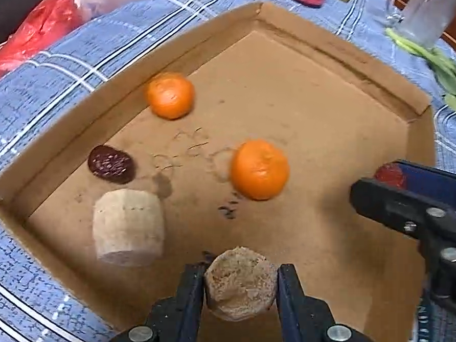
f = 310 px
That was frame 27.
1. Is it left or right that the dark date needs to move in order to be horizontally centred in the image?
right
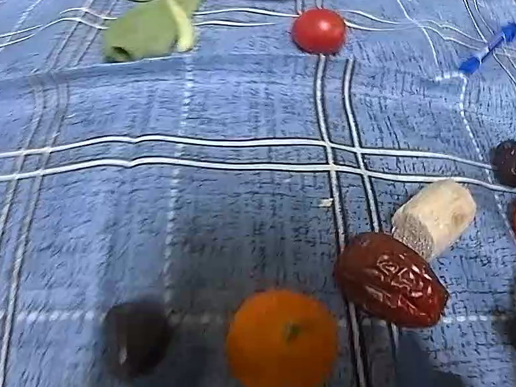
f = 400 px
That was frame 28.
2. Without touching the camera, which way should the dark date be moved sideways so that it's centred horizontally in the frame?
left
